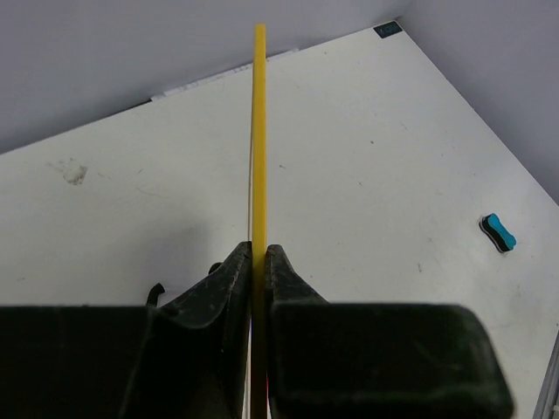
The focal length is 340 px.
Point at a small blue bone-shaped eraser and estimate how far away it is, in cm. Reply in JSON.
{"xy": [490, 224], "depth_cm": 63.3}
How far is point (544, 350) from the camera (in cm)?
58.2
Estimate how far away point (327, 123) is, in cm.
58.6
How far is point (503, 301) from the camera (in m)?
0.59
